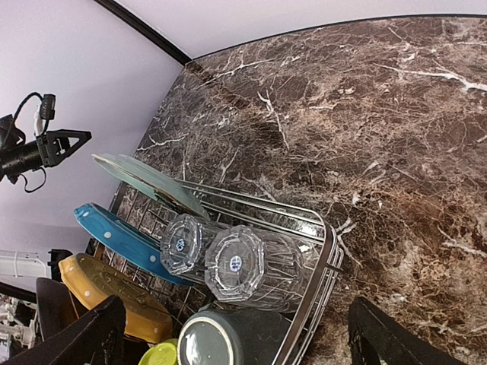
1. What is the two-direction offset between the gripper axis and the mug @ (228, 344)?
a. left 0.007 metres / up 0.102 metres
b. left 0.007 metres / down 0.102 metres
b.
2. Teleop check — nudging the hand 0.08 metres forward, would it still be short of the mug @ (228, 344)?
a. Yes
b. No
b.
